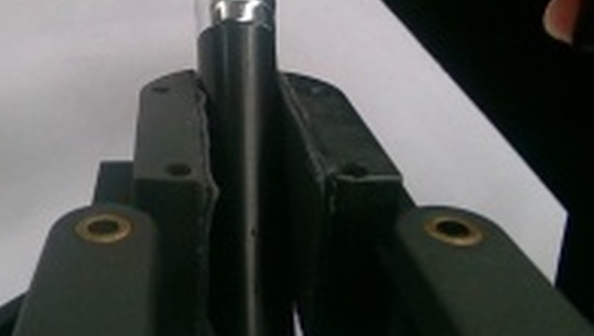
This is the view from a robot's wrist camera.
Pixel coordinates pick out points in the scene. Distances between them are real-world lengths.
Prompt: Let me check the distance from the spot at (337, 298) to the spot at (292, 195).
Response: 1.6 cm

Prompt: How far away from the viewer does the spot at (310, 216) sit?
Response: 8.2 cm

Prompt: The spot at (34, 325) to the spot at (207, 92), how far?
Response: 4.4 cm

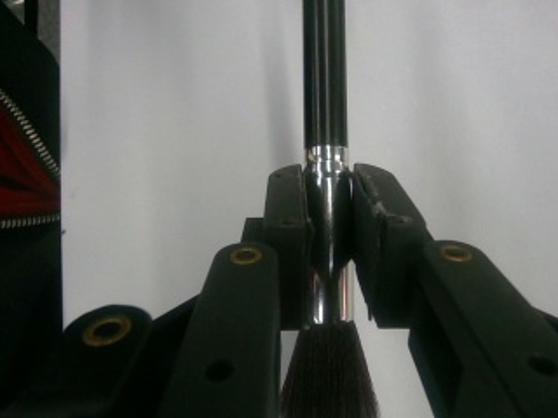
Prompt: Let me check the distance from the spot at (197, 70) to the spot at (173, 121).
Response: 3.2 cm

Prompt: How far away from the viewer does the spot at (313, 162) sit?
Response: 8.8 cm

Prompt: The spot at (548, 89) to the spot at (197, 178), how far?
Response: 17.7 cm

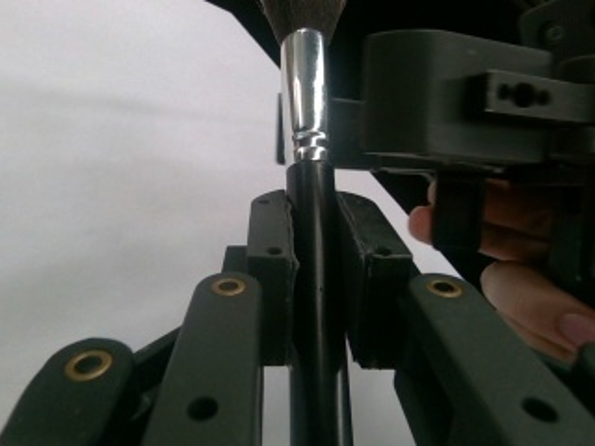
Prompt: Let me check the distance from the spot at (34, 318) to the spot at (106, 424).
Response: 9.7 cm

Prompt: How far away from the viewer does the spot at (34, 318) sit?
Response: 12.1 cm

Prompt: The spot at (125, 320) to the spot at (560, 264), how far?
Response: 15.1 cm

